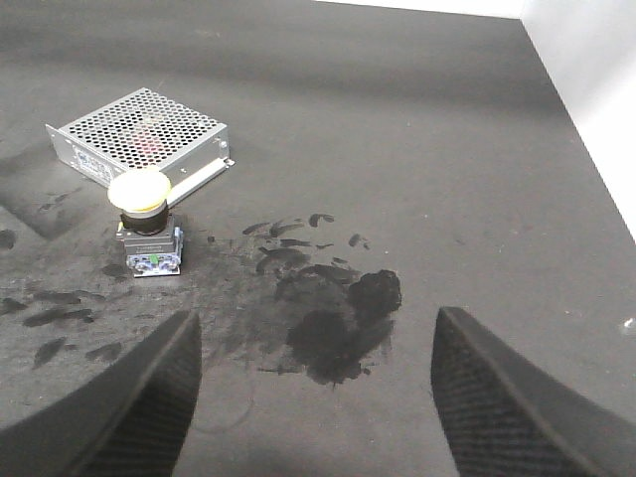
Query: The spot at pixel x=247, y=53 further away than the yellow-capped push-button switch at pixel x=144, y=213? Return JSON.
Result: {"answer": true}
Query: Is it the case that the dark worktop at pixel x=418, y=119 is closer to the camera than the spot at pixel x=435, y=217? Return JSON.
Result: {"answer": false}
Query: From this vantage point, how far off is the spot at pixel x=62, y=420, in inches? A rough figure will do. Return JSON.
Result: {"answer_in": 3}
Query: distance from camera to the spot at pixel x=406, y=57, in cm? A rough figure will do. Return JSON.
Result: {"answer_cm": 67}
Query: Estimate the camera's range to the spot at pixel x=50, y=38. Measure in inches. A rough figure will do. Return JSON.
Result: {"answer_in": 25}
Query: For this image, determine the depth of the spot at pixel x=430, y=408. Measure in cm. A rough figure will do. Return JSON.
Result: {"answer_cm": 30}
